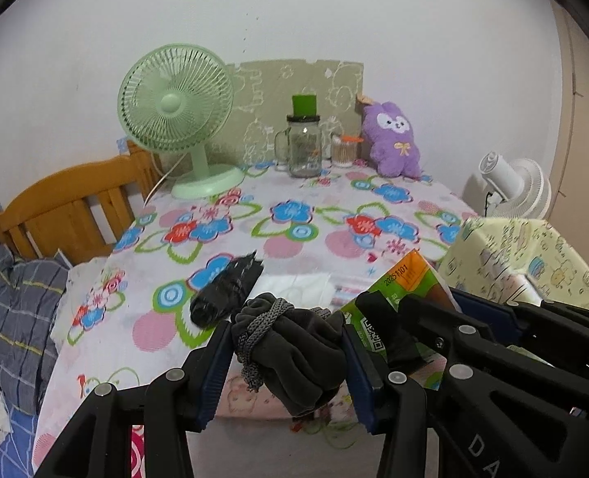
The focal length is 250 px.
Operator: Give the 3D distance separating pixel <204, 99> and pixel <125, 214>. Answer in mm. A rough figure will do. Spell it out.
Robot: Four hundred seventy-six millimetres
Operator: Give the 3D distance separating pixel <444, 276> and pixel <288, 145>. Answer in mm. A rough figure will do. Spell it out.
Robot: Four hundred seven millimetres
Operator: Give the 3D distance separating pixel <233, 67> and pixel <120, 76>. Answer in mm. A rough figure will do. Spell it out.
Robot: Three hundred six millimetres
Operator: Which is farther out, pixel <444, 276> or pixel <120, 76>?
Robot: Pixel <120, 76>
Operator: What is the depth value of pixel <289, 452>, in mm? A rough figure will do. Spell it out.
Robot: One hundred thirty-six millimetres
